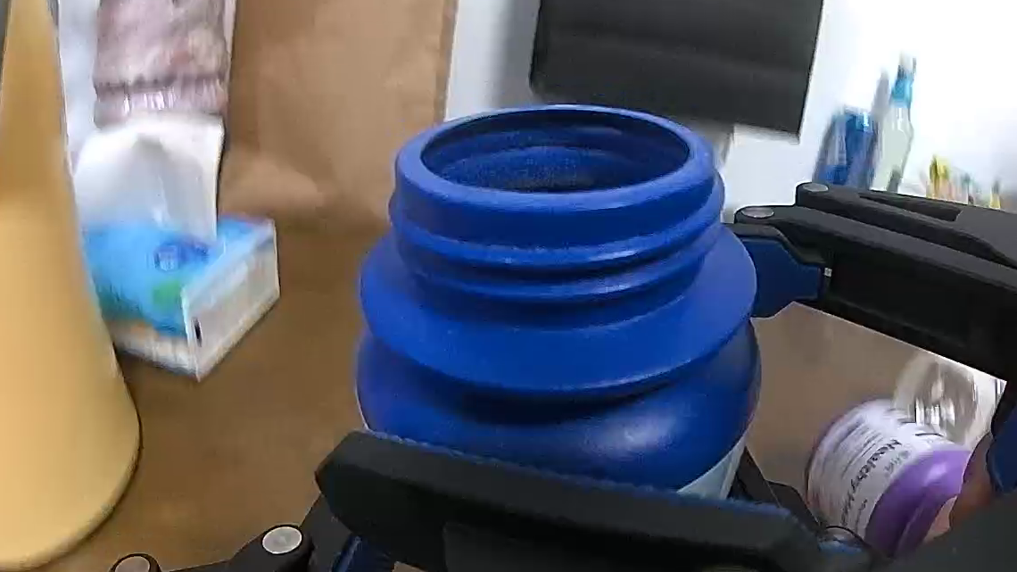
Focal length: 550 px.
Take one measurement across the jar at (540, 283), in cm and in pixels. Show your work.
Actual size ~ 5.7 cm
Edge pixels: (366, 257), (748, 315)
Size in pixels = sqrt((748 - 366)**2 + (315 - 257)**2) = 386 px
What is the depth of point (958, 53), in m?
0.637
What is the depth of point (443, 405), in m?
0.069
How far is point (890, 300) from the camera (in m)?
0.093
